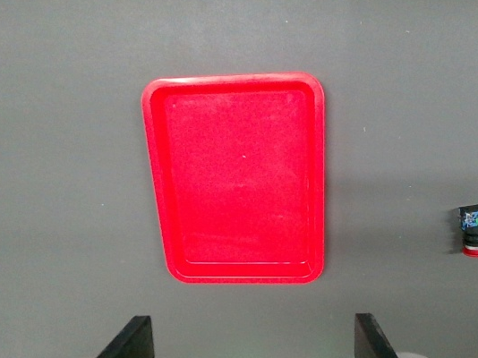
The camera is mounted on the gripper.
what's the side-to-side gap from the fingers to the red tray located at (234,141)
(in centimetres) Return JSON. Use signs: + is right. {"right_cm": -5.5}
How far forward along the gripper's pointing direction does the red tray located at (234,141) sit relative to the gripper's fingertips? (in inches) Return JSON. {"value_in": 15.3}
